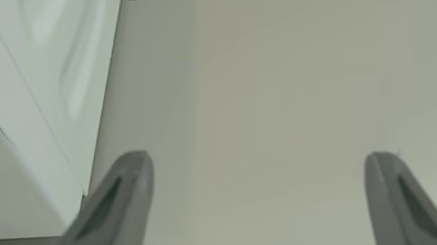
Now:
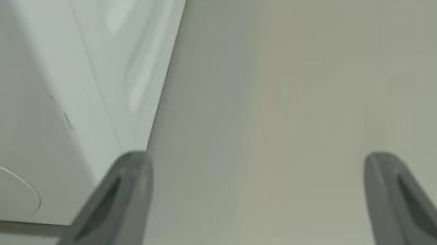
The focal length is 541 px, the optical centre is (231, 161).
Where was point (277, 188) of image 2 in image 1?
[227, 176]
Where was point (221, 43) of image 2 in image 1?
[159, 42]
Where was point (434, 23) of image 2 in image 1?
[363, 0]
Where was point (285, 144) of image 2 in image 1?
[231, 132]
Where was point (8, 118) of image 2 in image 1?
out of view
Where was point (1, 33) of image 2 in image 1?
out of view
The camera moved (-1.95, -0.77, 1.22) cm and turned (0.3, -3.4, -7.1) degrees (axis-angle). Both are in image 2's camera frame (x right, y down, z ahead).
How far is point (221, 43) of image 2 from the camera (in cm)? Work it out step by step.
Same point in image 1: (159, 42)
Lens distortion: small
With the camera's turn undone = (159, 42) rotated by (-0.3, 3.4, 7.1) degrees = (206, 40)
Parallax in x = 206 - 221 = -15 px
Pixels from centre = 206 - 231 = -25 px
Depth = (focal length · move right - pixels from centre · move ahead) / parallax = (541 · (-1.95) - (-25) · 1.22) / (-15) = (-1054.95 - (-30.5)) / (-15) = -1024.45 / (-15) = 68.3 cm
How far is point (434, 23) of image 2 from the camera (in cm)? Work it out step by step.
Same point in image 1: (363, 0)
Lens distortion: small
With the camera's turn undone = (363, 0) rotated by (-0.3, 3.4, 7.1) degrees = (416, 20)
Parallax in x = 416 - 434 = -18 px
Pixels from centre = 416 - 231 = 185 px
Depth = (focal length · move right - pixels from centre · move ahead) / parallax = (541 · (-1.95) - 185 · 1.22) / (-18) = (-1054.95 - 225.7) / (-18) = -1280.65 / (-18) = 71.1 cm
